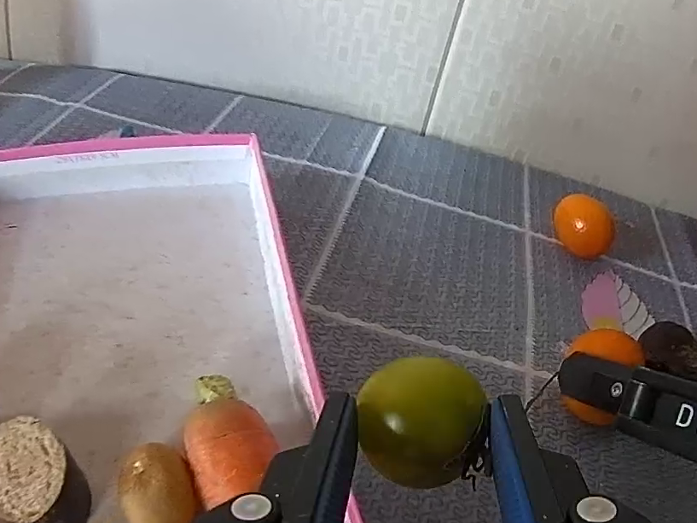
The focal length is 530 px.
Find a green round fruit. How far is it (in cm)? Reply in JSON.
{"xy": [422, 408], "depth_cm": 11.4}
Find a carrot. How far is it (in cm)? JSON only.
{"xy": [228, 439], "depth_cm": 14.0}
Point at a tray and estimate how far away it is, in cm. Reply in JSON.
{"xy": [85, 277], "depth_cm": 19.8}
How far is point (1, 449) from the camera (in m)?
0.112
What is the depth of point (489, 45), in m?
0.323
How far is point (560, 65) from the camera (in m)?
0.324
